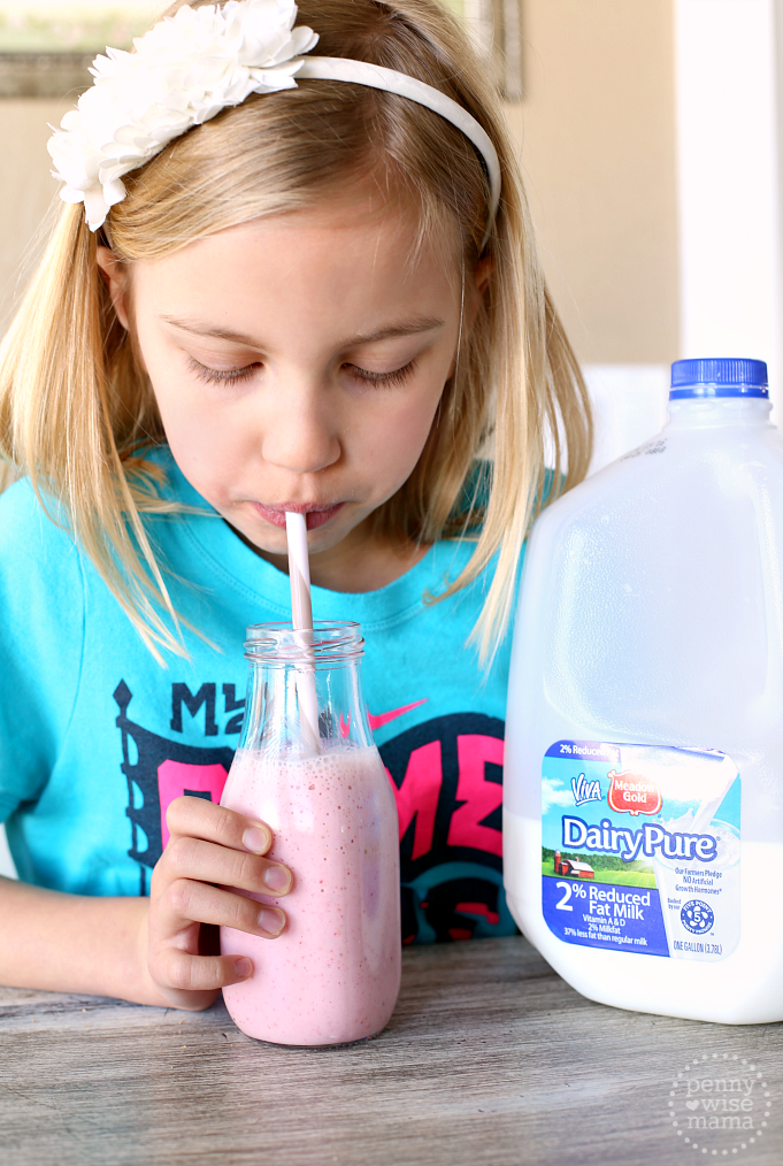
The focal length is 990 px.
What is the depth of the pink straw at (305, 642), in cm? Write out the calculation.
Edges: (294, 513), (311, 746)
True size ≈ 13.4 cm
Size in pixels = sqrt((311 - 294)^2 + (746 - 513)^2) = 234 px
Distance = focal length * true size / size in pixels = 990 * 13.4 / 234 = 56.7 cm
